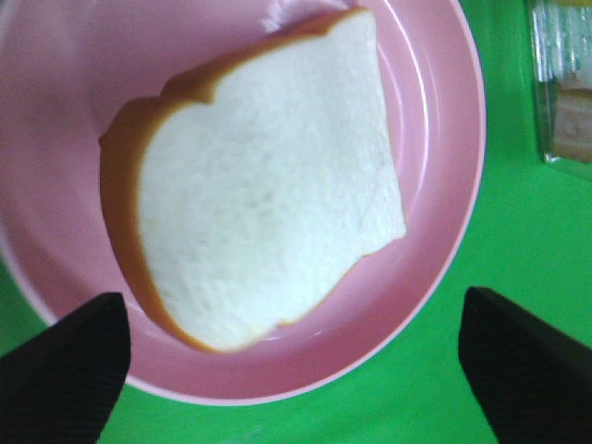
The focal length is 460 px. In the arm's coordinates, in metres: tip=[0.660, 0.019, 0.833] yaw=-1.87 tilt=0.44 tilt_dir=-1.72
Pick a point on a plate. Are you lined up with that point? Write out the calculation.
Plate: at (79, 57)
Where the gripper would land: (202, 215)
Offset right in the image ~ -0.041 m
Offset up in the image ~ 0.066 m
Image right, in the arm's axes = (cos(yaw), sin(yaw)) = (cos(-1.87), sin(-1.87)) = (-0.295, -0.956)
Image up, in the arm's axes = (-sin(yaw), cos(yaw)) = (0.956, -0.295)
Move = offset right * image right + offset up * image up = -0.041 * (-0.295, -0.956) + 0.066 * (0.956, -0.295) = (0.075, 0.020) m
New position = tip + move = (0.660, 0.019) + (0.075, 0.020) = (0.735, 0.039) m
Length of the move = sqrt(0.075**2 + 0.020**2) = 0.078 m
Lined up (within 0.02 m)? 0.078 >= 0.02, so no
